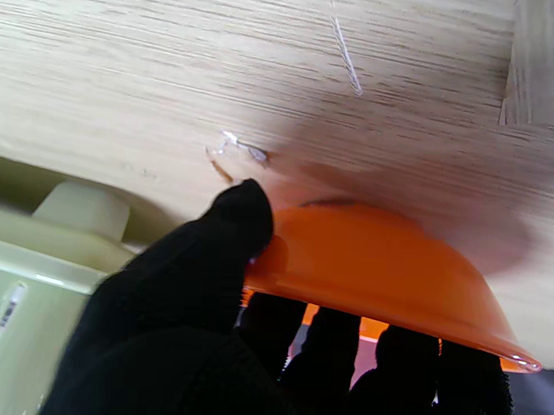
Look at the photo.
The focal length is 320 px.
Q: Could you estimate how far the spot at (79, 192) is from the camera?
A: 22.6 centimetres.
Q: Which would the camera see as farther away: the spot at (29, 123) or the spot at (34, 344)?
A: The spot at (34, 344).
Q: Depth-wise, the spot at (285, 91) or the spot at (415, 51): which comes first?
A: The spot at (415, 51).
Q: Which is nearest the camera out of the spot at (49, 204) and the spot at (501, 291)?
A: The spot at (501, 291).
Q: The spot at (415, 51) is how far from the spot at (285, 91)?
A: 3.5 centimetres.
